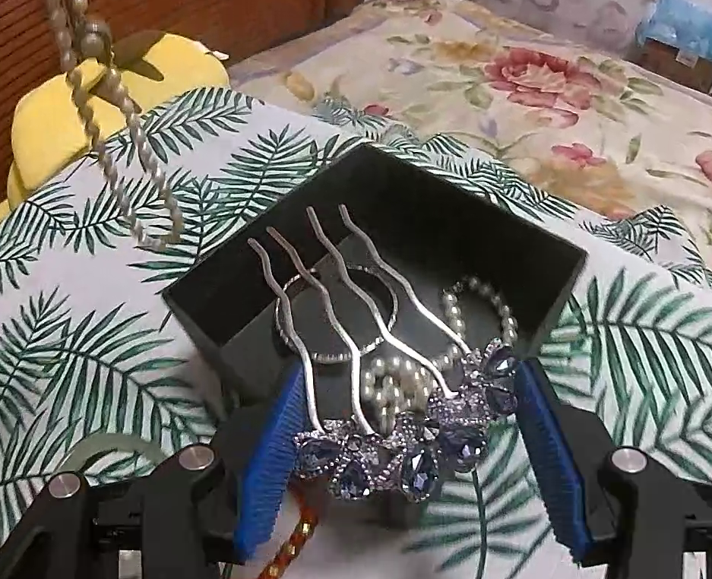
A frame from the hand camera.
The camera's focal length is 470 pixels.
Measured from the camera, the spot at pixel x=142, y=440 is 20 centimeters away.
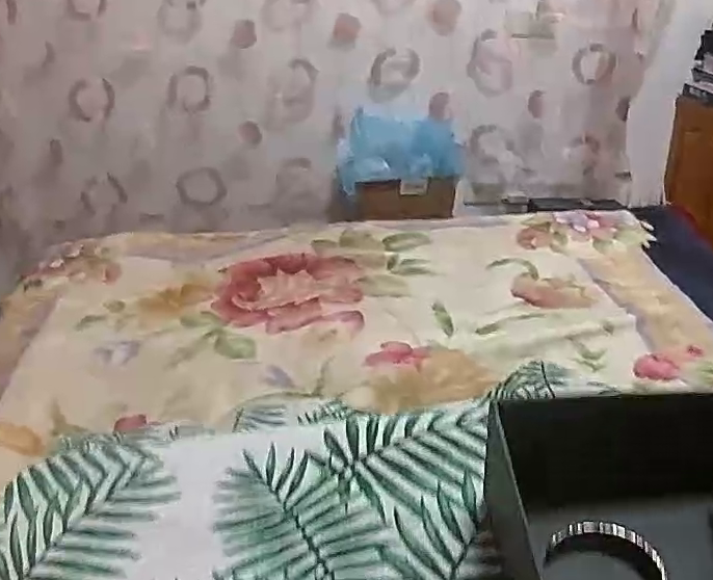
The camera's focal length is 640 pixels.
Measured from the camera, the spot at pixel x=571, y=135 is 204 centimeters away.
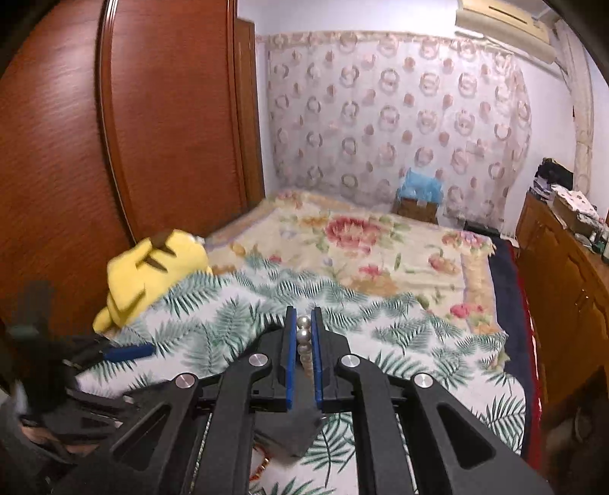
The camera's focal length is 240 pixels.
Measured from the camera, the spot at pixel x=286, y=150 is 211 centimeters away.
